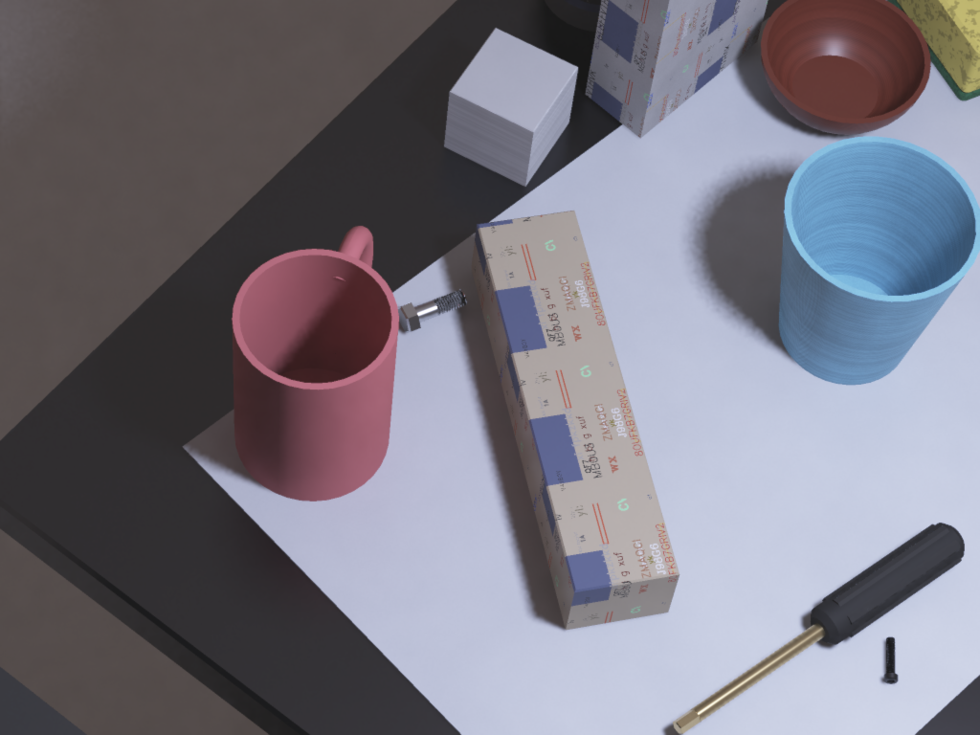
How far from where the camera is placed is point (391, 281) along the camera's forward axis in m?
1.21

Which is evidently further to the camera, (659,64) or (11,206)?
(11,206)

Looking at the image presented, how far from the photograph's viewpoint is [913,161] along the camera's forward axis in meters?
1.16

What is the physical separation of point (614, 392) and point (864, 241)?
152 mm

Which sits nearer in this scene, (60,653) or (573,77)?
(573,77)

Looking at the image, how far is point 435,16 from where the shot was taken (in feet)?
7.49

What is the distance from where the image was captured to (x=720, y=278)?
121.8 cm

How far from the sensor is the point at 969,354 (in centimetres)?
120.7

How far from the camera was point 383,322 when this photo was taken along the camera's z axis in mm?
1105

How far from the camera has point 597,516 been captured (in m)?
1.10

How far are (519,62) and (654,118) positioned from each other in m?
0.08

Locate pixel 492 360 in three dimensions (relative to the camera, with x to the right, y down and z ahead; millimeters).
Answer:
(1, -3, 1186)

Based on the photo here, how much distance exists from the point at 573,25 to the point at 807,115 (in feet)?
0.43

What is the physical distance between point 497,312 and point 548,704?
7.10 inches

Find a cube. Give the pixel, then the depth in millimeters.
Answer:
(510,106), 1207 millimeters

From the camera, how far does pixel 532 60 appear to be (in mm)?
1222

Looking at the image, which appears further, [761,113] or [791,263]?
[761,113]

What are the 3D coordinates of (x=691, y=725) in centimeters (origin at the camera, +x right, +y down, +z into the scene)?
(8.4, 15.0, 108.7)
